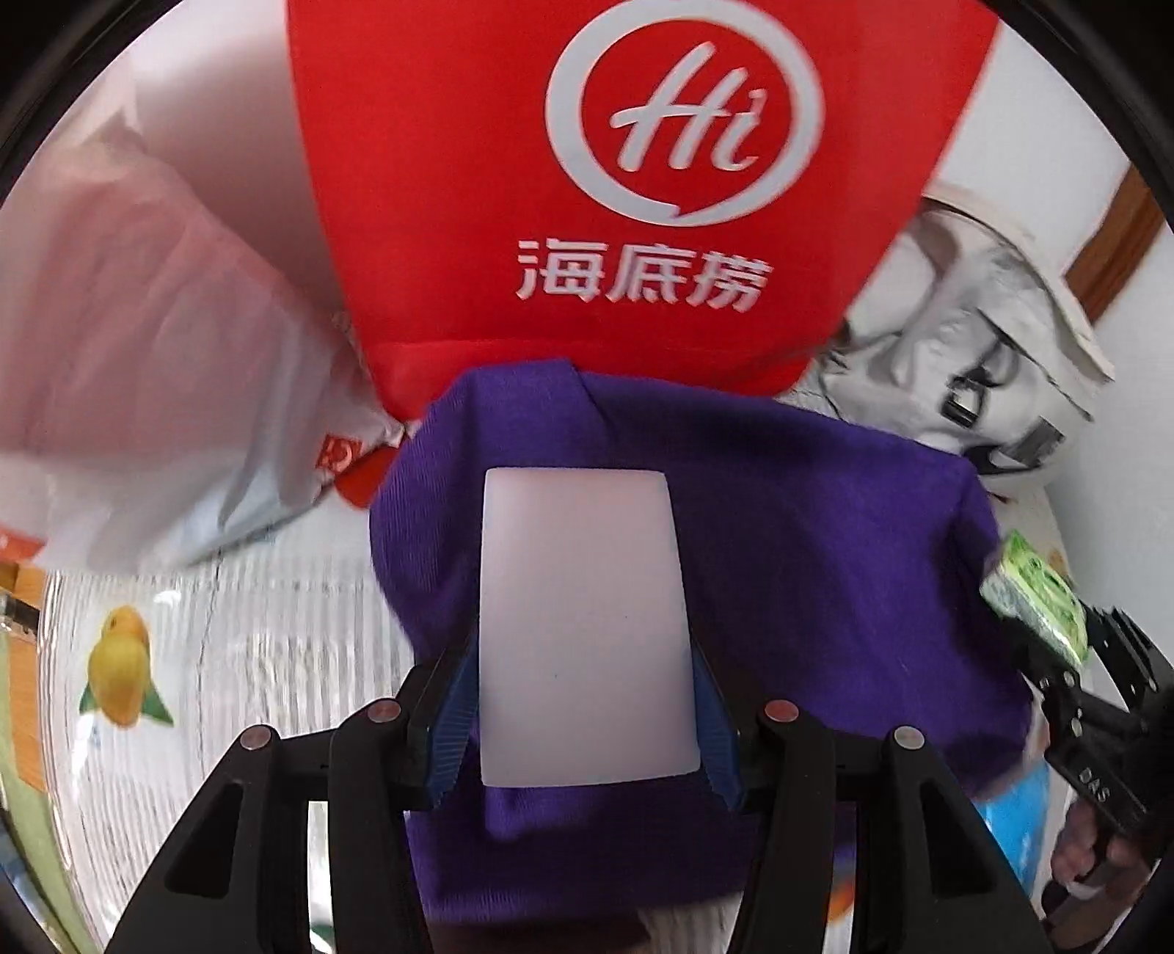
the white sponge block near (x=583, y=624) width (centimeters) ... 4.9
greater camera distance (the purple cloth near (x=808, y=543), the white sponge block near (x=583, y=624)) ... purple cloth
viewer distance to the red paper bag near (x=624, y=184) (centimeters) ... 11.3
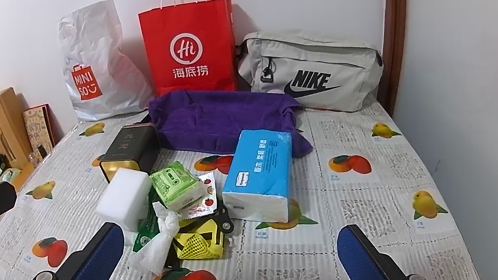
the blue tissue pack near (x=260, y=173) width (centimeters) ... 8.7
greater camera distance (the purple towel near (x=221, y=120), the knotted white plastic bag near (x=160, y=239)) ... purple towel
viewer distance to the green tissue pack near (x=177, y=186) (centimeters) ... 32.6
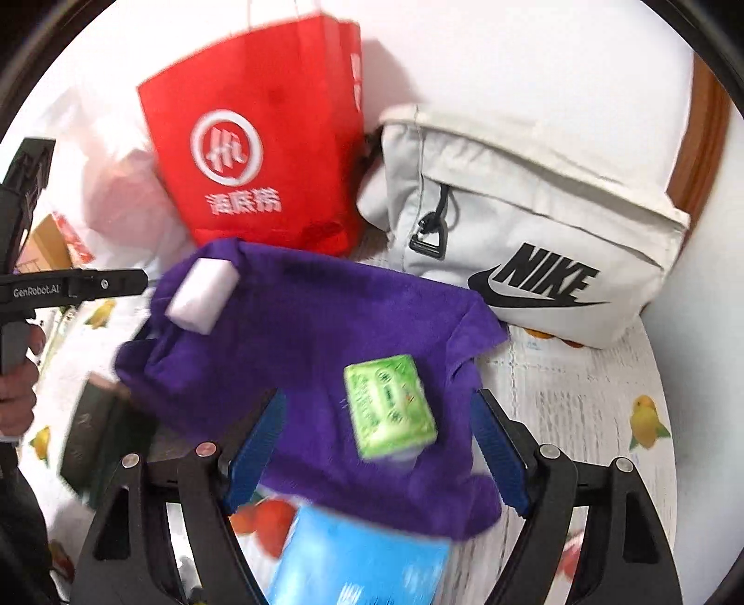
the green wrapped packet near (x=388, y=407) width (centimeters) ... 5.6
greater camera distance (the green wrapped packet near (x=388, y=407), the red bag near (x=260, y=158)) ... red bag
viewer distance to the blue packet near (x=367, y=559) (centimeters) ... 10.9
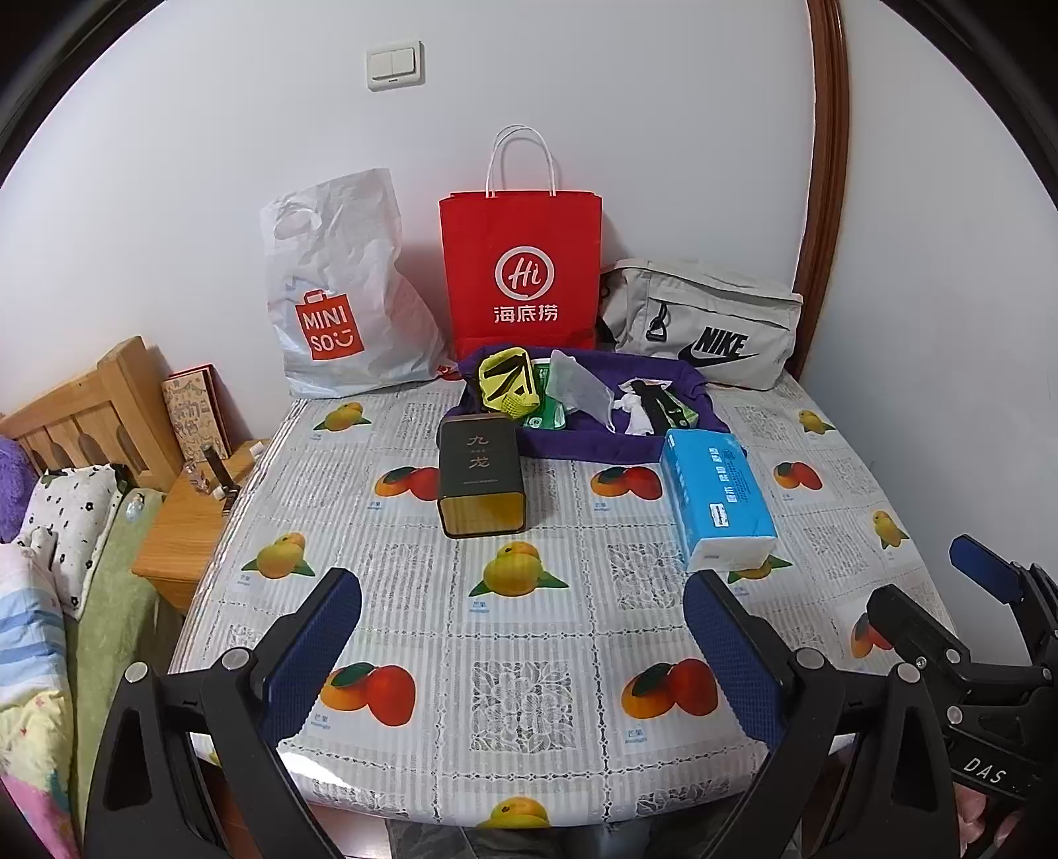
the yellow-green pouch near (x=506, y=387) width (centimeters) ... 7.3
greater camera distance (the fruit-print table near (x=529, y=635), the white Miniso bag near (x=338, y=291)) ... white Miniso bag
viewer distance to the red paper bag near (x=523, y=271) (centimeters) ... 54.6
